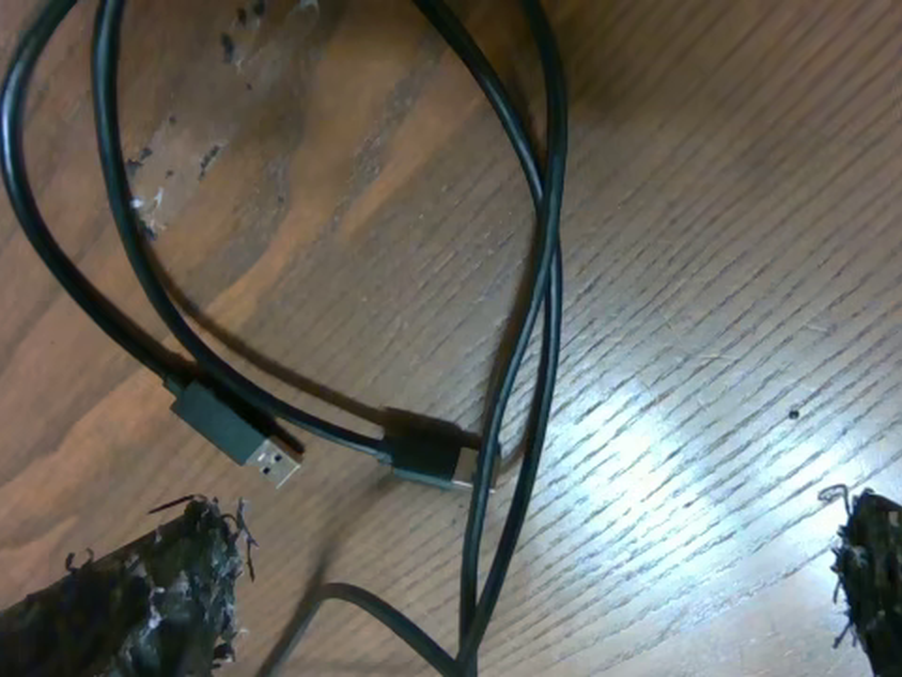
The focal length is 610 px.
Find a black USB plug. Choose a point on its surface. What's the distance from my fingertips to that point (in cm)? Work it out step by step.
Where the fingertips would meet: pixel (523, 560), depth ≈ 9.5 cm
Black USB plug: pixel (256, 450), depth ≈ 17.8 cm
Ahead = object depth - fingertip depth = 17.8 - 9.5 = 8.3 cm
Right of the fingertips ≈ -7.8 cm
Down from the fingertips ≈ -0.1 cm
Straight-line distance = sqrt(ahead^2 + right^2 + down^2) = sqrt(8.3^2 + (-7.8)^2 + (-0.1)^2) = 11.4 cm
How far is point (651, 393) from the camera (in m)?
0.168
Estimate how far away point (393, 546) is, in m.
0.194
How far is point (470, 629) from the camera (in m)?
0.200
